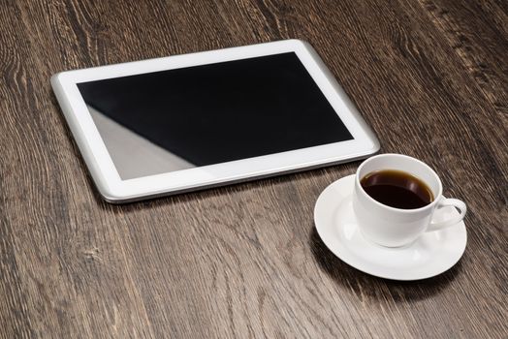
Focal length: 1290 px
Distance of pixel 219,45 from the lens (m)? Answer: 1.32 m
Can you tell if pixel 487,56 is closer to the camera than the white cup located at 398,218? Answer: no
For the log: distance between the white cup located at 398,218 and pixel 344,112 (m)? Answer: 0.19 m
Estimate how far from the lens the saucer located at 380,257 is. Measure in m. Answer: 1.10 m
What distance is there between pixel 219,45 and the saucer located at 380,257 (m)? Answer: 0.33 m
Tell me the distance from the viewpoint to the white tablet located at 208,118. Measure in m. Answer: 1.21 m
